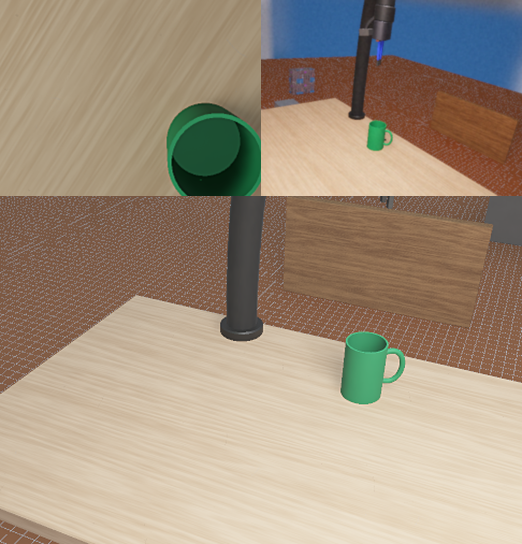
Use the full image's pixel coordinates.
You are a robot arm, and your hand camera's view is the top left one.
- Please report the distance between the lens and the mug seen at (213,160). Reply in plain English.
- From the lens, the mug seen at (213,160) is about 17.8 inches away.
- Guess how far the spot at pixel (3,105) is from the lens. Reply in plain English.
- The distance from the camera to the spot at pixel (3,105) is 18.3 inches.
- Give an estimate of the distance between the spot at pixel (22,98) and the mug seen at (213,160). Reply in plain English.
- In the real scene, the spot at pixel (22,98) and the mug seen at (213,160) are separated by 7.5 inches, point to point.
- Can you tell how far the spot at pixel (205,101) is from the camera? Reply in plain English.
- Along the camera's viewing axis, the spot at pixel (205,101) is 17.8 inches out.
- Estimate the distance from the camera to the spot at pixel (196,66). Reply in plain English.
- The spot at pixel (196,66) lies at roughly 17.8 inches from the camera.
- What's the camera's distance to the spot at pixel (82,34)? Reply in plain English.
- Relative to the camera, the spot at pixel (82,34) sits at a depth of 18.0 inches.
